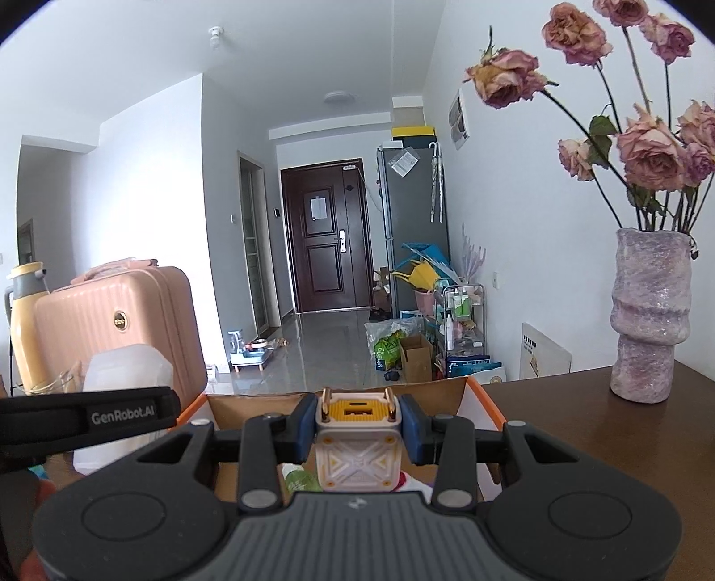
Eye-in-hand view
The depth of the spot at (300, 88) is 282 cm.
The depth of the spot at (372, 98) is 324 cm.
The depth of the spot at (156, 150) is 226 cm.
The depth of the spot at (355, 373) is 261 cm.
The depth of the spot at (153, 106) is 215 cm.
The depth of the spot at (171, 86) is 210 cm.
